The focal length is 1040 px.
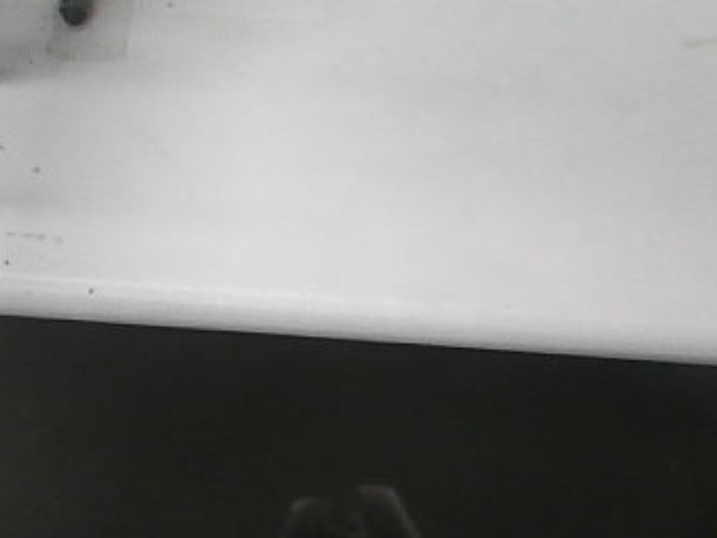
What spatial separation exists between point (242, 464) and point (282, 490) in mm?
48

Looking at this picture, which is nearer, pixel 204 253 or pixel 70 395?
pixel 204 253

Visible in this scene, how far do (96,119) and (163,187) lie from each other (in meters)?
0.04

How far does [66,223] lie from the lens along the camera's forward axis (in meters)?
0.38

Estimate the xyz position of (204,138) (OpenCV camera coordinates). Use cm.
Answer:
(-5.8, -4.9, 39.1)

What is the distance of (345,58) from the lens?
0.41 m

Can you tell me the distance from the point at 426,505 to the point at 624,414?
224 mm

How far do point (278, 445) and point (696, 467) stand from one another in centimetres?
41.9

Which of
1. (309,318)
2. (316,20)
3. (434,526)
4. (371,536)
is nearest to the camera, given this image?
(371,536)

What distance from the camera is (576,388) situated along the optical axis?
1074 millimetres

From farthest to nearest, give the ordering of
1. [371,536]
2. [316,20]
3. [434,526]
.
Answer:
[434,526] > [316,20] > [371,536]

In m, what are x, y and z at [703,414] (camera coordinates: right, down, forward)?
(0.349, 0.147, 1.065)

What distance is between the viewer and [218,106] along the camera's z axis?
0.40m

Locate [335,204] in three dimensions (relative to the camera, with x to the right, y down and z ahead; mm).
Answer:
(-9, -24, 383)

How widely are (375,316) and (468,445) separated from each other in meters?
0.71

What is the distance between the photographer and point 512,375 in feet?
3.54

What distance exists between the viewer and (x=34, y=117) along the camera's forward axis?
1.284 ft

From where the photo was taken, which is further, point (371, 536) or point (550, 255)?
point (550, 255)

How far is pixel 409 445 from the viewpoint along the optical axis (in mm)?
1052

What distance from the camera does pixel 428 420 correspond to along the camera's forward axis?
1062 millimetres

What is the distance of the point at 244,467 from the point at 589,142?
72.1cm

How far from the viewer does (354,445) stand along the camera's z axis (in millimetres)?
1052

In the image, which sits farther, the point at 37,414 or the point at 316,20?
the point at 37,414
